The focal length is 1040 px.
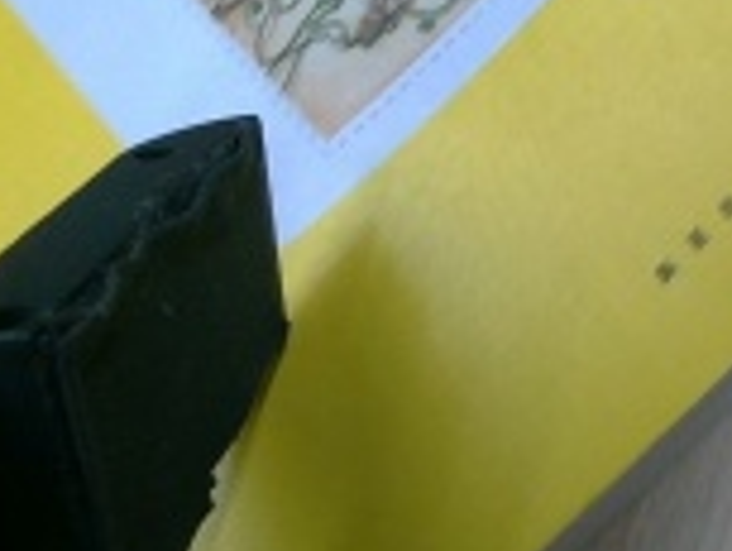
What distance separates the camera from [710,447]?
0.350 ft

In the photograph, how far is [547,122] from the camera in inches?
4.10

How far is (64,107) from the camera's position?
0.122 metres

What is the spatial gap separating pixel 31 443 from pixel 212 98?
55mm

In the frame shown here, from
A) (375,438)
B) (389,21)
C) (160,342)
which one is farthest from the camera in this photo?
(389,21)

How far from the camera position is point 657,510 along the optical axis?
0.347ft

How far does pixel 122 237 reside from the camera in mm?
79

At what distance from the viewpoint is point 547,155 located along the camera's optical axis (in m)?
0.103

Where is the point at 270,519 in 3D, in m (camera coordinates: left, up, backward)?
(0.008, -0.023, -0.103)

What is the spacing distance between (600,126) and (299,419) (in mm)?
41

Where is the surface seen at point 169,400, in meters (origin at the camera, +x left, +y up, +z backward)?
(0.014, -0.009, -0.082)

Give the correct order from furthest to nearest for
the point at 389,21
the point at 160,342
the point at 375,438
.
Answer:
the point at 389,21
the point at 375,438
the point at 160,342

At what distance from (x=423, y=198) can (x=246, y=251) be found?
2.1cm

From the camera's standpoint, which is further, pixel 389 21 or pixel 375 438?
pixel 389 21

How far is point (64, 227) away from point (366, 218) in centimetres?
3.4

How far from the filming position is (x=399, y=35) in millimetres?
120

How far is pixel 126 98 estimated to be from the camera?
12.0 cm

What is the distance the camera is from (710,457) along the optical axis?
10.7cm

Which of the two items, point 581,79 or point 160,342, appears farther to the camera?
point 581,79

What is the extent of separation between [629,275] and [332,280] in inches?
1.16

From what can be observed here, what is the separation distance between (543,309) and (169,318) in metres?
0.036

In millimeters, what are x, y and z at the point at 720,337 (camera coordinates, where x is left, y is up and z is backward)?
(-33, -6, -92)

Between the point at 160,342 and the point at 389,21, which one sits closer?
the point at 160,342
